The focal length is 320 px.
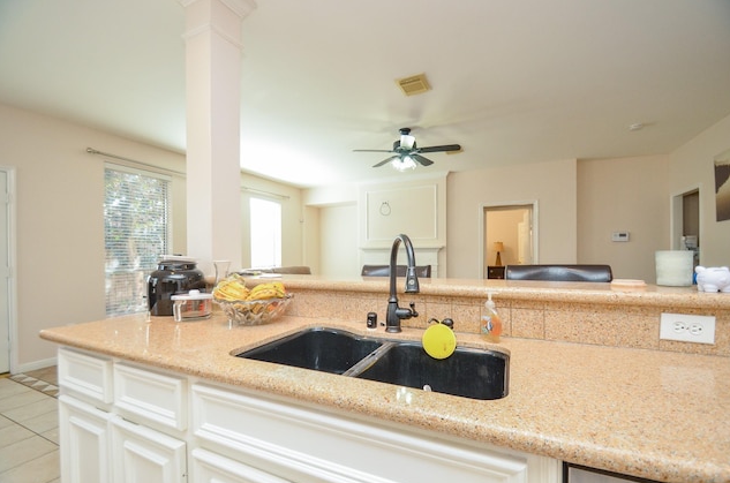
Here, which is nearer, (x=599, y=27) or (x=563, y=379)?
(x=563, y=379)

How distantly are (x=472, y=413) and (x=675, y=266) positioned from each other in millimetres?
952

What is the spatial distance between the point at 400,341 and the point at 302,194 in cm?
595

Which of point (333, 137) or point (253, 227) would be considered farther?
point (253, 227)

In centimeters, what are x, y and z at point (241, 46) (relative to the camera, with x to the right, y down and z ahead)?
(-70, -111, 180)

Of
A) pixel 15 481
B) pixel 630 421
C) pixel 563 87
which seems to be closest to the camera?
pixel 630 421

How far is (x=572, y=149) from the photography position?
4.15 m

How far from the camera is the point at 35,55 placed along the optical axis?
221 cm

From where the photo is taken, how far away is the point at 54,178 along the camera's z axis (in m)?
3.14

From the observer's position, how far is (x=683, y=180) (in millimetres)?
3937

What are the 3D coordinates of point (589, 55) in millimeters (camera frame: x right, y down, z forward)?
(1574, -1299, 2213)

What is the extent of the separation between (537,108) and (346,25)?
2.07 metres

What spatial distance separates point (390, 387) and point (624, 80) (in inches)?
124

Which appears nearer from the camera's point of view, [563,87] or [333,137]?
[563,87]

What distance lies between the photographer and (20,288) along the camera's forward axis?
2927mm

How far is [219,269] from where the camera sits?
162 centimetres

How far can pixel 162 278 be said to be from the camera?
1374mm

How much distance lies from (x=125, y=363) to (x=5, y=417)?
2239 mm

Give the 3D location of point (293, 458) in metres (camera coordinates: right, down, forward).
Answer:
(-0.15, 0.46, 0.66)

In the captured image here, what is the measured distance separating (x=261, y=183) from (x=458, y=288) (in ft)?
16.9

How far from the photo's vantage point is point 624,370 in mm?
727

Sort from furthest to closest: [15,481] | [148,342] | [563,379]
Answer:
[15,481]
[148,342]
[563,379]

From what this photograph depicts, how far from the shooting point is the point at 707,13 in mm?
1816
